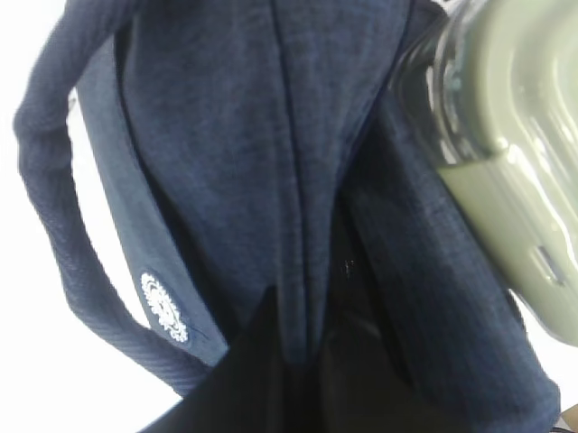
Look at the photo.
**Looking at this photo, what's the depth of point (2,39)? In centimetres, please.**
Around 25.9 centimeters.

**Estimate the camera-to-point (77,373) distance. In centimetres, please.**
Around 29.1 centimeters.

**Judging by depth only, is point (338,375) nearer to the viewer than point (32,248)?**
Yes.

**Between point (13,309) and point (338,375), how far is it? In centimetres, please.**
Around 27.4 centimeters.

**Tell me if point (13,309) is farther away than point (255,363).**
Yes.

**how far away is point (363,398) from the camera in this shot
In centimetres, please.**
Around 7.0 centimeters.

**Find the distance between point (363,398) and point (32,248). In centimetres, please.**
Around 26.8 centimeters.

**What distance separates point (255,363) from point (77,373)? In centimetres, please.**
Around 26.2 centimeters.

